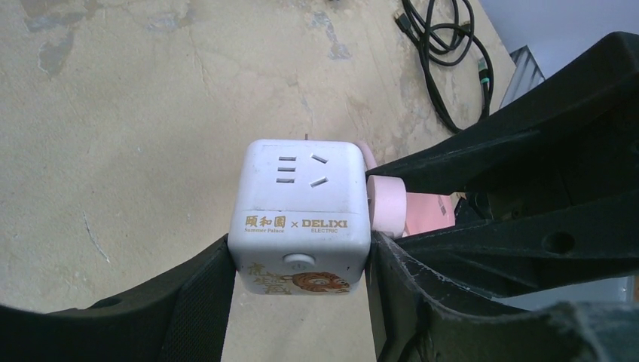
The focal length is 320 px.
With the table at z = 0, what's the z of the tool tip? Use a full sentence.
The tool tip's height over the table is 12.5 centimeters.

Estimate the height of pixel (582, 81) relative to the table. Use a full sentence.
Relative to the table, the height of pixel (582, 81) is 21.5 centimeters.

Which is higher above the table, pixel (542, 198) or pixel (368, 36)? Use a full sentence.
The one that's higher is pixel (542, 198).

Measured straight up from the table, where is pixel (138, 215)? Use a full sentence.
Measured up from the table, pixel (138, 215) is at 0.0 centimeters.

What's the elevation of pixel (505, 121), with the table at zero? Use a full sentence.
Measured up from the table, pixel (505, 121) is at 18.6 centimeters.

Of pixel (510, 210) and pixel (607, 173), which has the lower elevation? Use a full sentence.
Of pixel (510, 210) and pixel (607, 173), pixel (510, 210) is lower.

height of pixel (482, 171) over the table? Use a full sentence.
Relative to the table, the height of pixel (482, 171) is 16.6 centimeters.

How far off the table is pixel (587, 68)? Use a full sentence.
Measured up from the table, pixel (587, 68) is at 21.7 centimeters.

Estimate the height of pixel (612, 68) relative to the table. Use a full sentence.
Relative to the table, the height of pixel (612, 68) is 22.4 centimeters.

